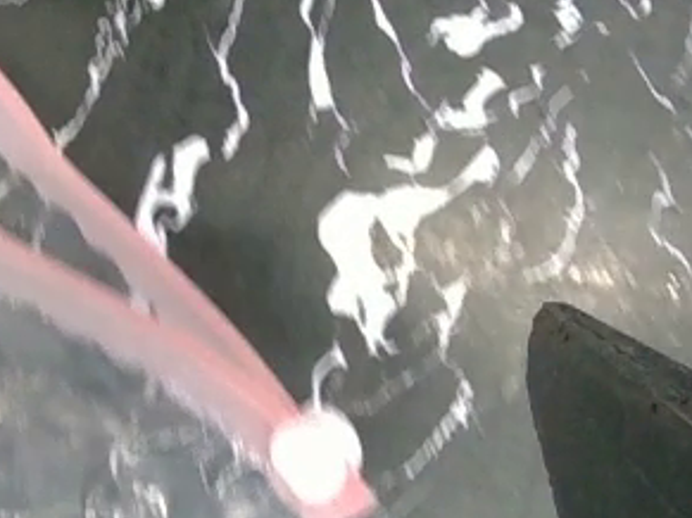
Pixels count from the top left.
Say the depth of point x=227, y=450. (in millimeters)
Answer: 262 millimeters.
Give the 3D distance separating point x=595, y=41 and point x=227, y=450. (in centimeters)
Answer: 14.0 centimeters.
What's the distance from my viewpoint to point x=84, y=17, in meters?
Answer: 0.261 meters.
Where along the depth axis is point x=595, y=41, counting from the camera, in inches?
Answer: 10.5 inches.
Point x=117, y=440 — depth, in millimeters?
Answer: 261 millimeters.
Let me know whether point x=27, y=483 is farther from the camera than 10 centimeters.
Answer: Yes.
